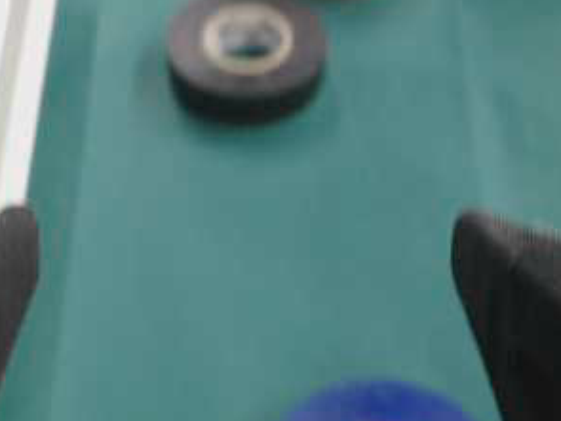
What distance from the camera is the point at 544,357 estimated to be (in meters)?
0.133

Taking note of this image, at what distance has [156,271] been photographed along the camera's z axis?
0.442 meters

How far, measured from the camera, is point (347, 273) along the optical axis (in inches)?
17.59

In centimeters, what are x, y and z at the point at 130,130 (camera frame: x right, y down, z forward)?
(-6.0, -3.2, 48.5)

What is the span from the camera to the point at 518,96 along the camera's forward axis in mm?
508

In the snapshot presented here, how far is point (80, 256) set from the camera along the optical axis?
1.457 feet

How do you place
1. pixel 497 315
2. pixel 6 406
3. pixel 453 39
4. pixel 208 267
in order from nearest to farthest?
pixel 497 315 → pixel 6 406 → pixel 208 267 → pixel 453 39

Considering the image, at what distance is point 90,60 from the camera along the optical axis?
0.509 m

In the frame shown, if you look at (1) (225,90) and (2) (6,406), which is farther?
(1) (225,90)

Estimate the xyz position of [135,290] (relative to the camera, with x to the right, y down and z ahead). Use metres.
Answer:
(-0.052, 0.029, 0.436)

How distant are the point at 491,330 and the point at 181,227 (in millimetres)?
311

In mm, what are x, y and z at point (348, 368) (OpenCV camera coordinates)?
(24, 55, 421)

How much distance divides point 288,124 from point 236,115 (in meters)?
0.022

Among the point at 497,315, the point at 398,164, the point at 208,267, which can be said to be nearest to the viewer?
the point at 497,315

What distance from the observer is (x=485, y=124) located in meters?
0.498

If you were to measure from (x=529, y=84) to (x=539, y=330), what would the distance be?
39.2 cm

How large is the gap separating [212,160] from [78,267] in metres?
0.072

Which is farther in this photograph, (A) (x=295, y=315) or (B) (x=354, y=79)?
(B) (x=354, y=79)

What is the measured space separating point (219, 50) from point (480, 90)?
0.362 ft

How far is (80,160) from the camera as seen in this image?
0.474 meters

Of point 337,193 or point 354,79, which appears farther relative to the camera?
point 354,79

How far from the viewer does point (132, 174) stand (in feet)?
1.545

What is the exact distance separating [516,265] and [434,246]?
0.319 metres
